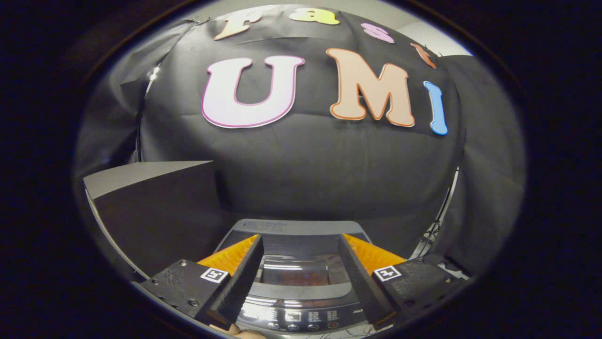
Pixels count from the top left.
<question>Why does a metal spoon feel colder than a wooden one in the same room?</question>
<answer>Metal conducts heat away from your hand faster than wood does.</answer>
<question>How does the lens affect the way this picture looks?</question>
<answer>It gives a wide, rounded fisheye view with bulging lines and black corners.</answer>
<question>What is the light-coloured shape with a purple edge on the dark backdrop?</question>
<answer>It is a large letter U.</answer>
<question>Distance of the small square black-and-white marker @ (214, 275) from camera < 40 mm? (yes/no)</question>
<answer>no</answer>
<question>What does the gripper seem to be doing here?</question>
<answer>Approaching a dark appliance-like machine</answer>
